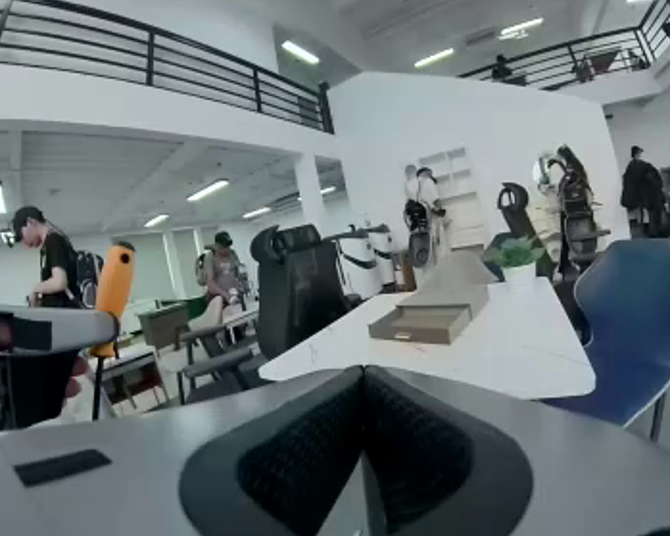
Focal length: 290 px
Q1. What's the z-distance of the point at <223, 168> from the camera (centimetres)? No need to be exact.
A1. 445

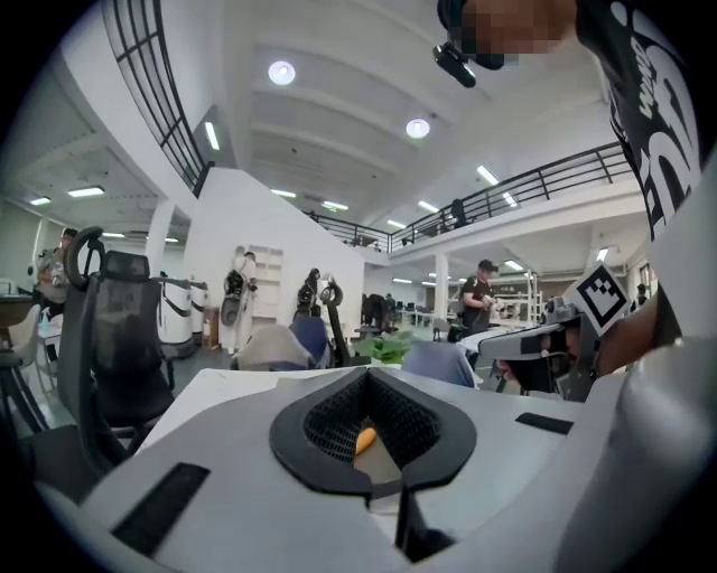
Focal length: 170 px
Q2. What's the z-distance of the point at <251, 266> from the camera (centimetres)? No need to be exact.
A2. 225

